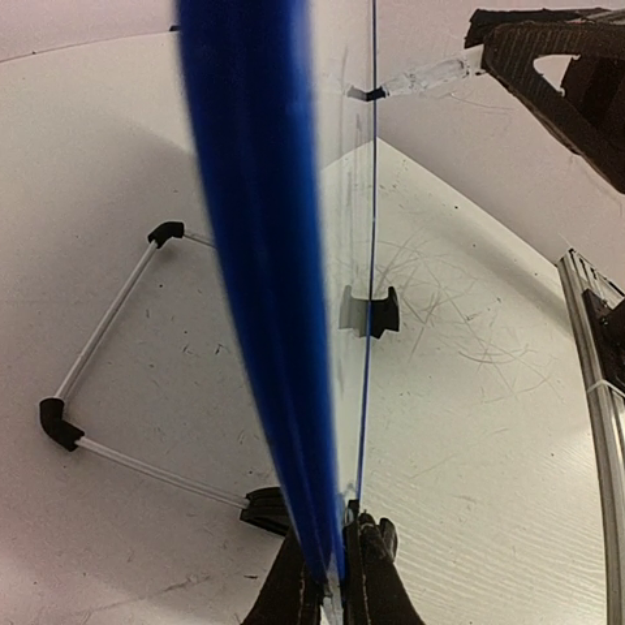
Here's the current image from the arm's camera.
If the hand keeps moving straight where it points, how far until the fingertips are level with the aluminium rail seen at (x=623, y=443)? 21.8 centimetres along the approach axis.
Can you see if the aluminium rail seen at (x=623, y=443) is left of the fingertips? Nope
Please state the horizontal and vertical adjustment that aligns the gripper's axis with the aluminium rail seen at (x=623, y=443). It's 29.5 centimetres right and 20.4 centimetres down.
